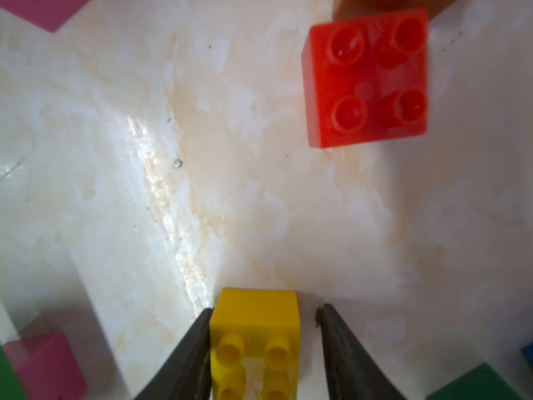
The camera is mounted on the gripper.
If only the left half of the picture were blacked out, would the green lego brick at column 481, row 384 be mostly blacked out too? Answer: no
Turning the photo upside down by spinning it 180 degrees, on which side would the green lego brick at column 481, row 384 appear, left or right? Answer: left
